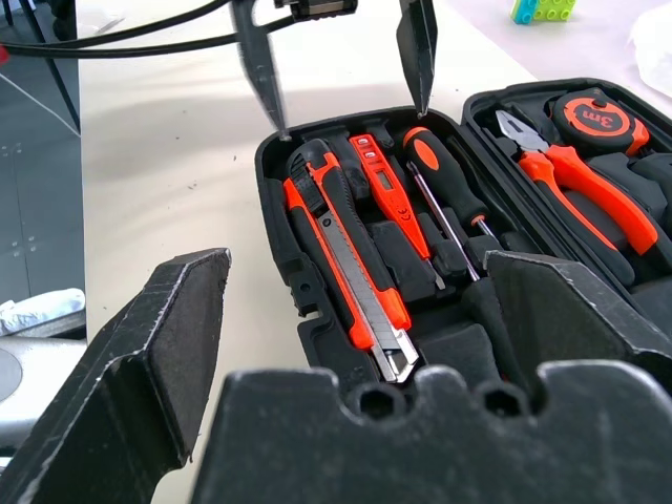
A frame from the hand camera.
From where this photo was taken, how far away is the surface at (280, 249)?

Somewhere near 223 mm.

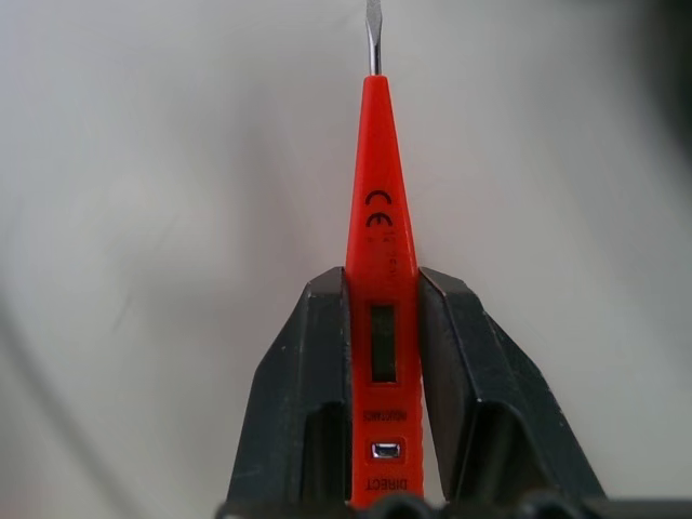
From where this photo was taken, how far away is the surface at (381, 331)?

Somewhere near 89 mm.

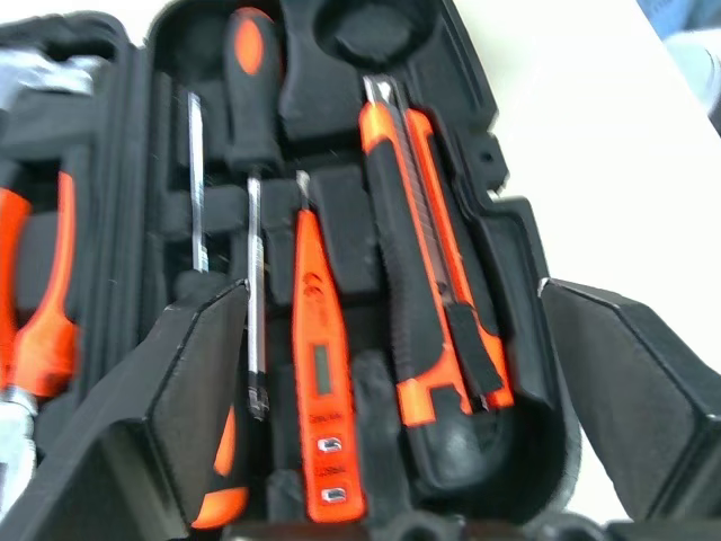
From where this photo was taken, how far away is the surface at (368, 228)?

Somewhere near 164 mm.

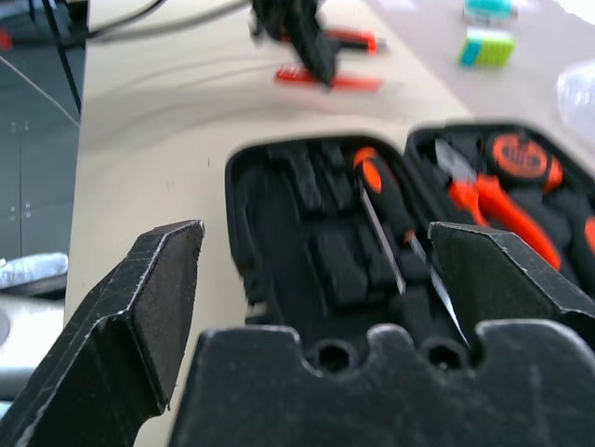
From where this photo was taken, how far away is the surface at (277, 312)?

Somewhere near 203 mm.

